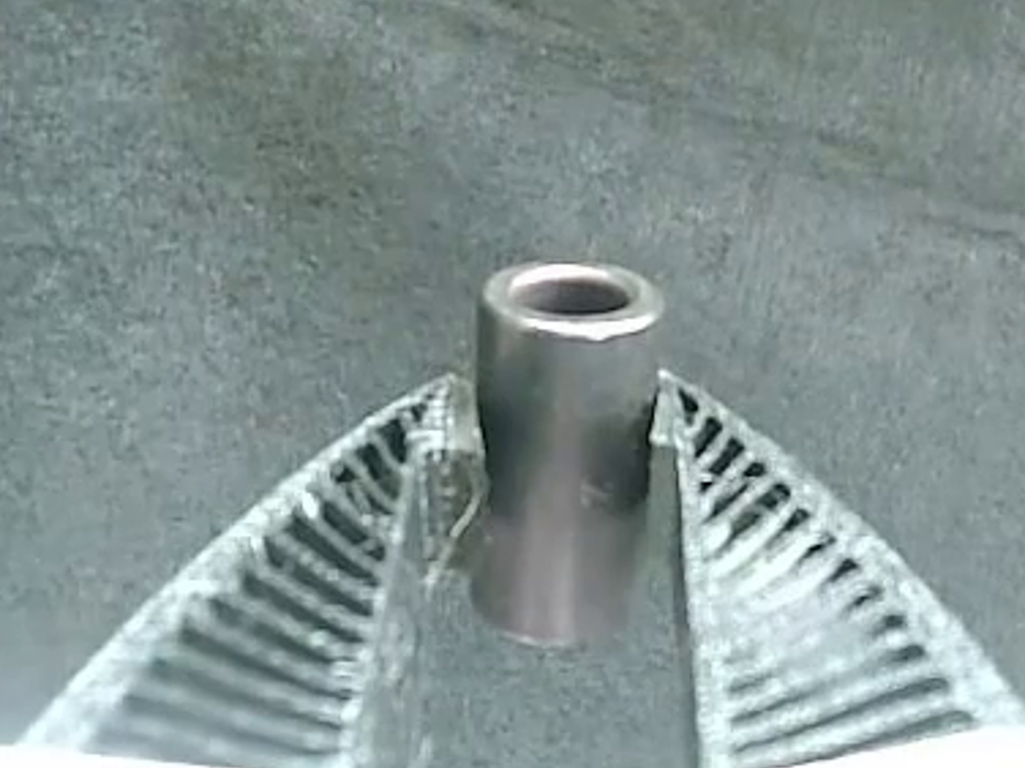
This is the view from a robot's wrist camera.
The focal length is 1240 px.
<question>I need the width of the upright sleeve. Use cm.</question>
<answer>It's about 1.6 cm across.</answer>
<question>Estimate the actual length of the upright sleeve. Use cm.</question>
<answer>It's 3.9 cm long.</answer>
